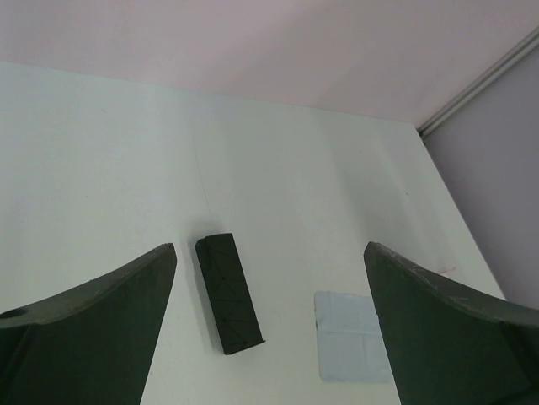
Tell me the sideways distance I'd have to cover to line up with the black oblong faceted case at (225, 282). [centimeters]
Roughly 6 cm left.
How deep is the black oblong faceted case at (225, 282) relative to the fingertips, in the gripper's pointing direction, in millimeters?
The black oblong faceted case at (225, 282) is 126 mm ahead.
